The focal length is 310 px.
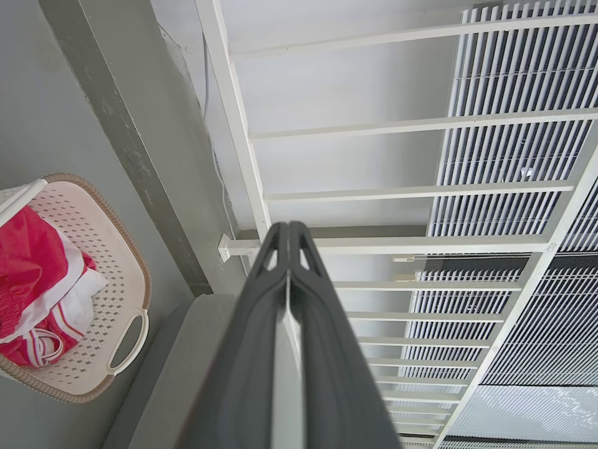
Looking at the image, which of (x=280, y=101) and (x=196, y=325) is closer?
(x=196, y=325)

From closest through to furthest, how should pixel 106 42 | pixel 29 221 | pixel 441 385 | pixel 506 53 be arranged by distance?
pixel 29 221 < pixel 106 42 < pixel 506 53 < pixel 441 385

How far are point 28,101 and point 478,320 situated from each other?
1.368 meters

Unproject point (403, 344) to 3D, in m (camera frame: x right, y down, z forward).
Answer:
(0.421, 0.483, 1.270)

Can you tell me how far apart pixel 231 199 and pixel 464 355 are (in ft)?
3.703

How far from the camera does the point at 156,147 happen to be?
0.655 m

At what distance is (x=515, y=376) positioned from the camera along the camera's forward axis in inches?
57.11

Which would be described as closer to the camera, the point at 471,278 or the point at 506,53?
the point at 506,53

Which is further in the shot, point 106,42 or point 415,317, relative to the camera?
point 415,317

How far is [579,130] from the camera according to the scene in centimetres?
70.0

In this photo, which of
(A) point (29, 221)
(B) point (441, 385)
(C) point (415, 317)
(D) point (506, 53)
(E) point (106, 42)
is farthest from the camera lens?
(B) point (441, 385)

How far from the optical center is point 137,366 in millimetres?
647

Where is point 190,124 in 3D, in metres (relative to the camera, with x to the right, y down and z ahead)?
(-0.302, -0.281, 0.820)

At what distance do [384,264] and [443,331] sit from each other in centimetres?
34.8

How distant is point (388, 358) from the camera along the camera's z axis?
1394mm

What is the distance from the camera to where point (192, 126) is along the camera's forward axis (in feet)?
2.714

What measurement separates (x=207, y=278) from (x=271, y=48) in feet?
2.110

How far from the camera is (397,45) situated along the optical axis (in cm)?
79.5

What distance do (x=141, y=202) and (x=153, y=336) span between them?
32.7 cm

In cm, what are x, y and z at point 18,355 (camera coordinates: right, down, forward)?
(-39.4, 18.7, 39.1)

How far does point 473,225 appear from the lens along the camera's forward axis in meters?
0.936

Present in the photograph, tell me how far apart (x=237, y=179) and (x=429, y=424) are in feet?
4.912

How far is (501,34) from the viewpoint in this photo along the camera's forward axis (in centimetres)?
60.2
